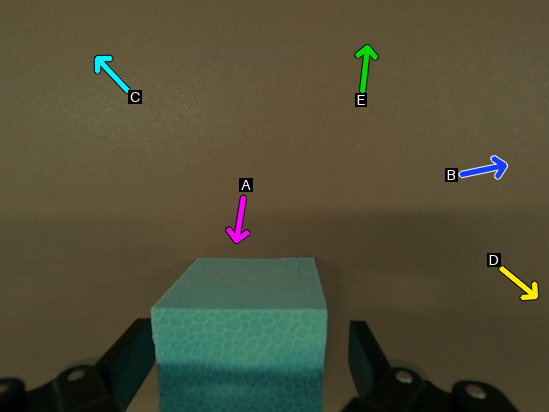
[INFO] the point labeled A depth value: 6.6 inches
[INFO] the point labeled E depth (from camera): 6.1 inches
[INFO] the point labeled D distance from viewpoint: 6.6 inches
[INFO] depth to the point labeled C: 6.2 inches
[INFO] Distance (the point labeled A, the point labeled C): 4.4 inches
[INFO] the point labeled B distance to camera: 6.3 inches
